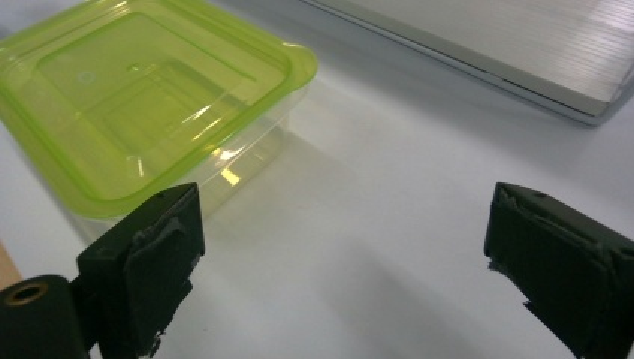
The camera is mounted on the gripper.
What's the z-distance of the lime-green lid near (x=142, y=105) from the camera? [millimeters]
approx. 211 mm

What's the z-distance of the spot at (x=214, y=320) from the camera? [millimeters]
approx. 137 mm

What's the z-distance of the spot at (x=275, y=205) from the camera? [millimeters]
approx. 164 mm

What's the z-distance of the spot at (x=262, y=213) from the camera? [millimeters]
approx. 163 mm

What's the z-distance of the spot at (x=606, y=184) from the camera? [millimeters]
approx. 156 mm

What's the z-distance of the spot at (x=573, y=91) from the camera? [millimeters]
approx. 170 mm

